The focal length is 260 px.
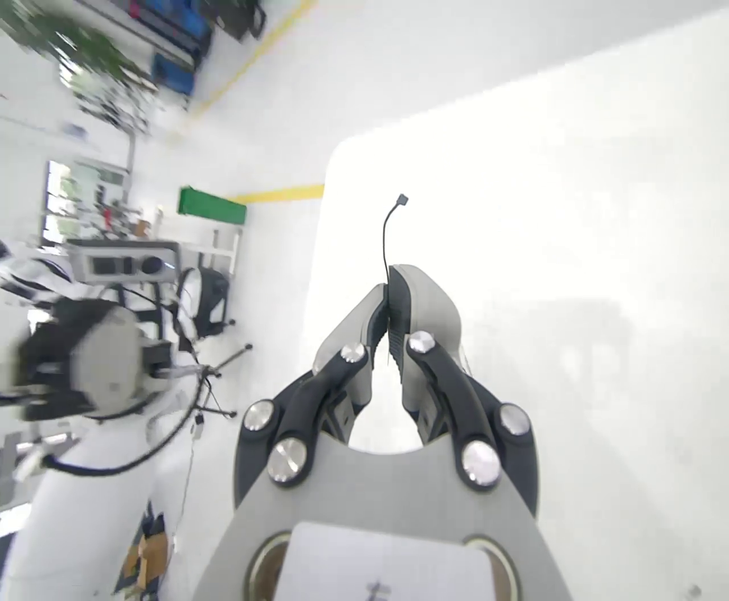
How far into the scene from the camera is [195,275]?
7.956 ft

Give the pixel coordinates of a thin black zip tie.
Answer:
(402, 200)

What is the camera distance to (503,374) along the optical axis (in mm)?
243

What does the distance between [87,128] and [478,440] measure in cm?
734.9

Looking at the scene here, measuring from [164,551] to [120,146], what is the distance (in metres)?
6.472

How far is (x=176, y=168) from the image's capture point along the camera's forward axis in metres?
3.987

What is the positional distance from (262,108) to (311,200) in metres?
1.405

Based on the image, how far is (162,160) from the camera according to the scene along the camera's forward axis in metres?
4.445

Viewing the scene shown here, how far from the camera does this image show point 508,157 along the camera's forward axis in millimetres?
261

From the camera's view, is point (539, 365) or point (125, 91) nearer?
point (539, 365)

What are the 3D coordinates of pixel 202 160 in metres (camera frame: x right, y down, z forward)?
(-2.451, -1.605, 3.384)

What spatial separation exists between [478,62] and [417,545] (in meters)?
1.455

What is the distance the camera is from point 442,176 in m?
0.310

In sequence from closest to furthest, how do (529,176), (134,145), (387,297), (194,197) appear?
(387,297) < (529,176) < (194,197) < (134,145)

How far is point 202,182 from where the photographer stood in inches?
129.39

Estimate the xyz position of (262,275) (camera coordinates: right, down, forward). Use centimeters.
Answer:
(-103.5, -4.5, 211.1)

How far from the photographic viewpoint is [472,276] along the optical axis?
0.272m

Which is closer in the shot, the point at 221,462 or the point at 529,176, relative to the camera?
the point at 529,176
